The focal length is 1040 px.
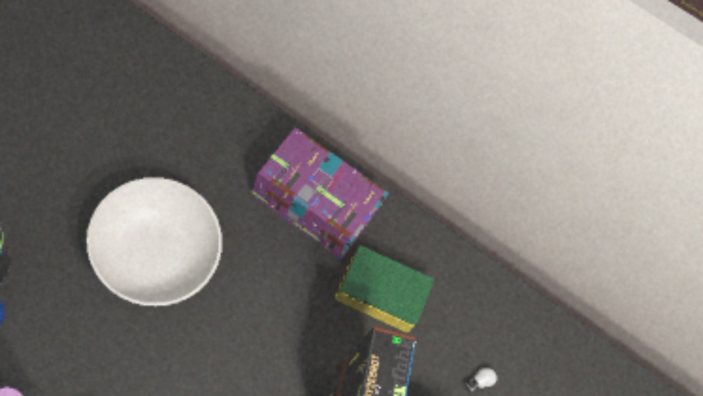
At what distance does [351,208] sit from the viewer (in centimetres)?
110.9

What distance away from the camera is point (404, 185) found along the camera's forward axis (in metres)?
1.323

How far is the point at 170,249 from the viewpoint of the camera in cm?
111.4

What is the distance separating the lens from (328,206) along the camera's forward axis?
3.625ft

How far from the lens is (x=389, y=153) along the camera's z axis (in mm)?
1283

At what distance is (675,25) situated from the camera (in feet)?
2.856

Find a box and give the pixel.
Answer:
(317, 193)

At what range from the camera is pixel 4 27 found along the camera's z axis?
1.173 meters
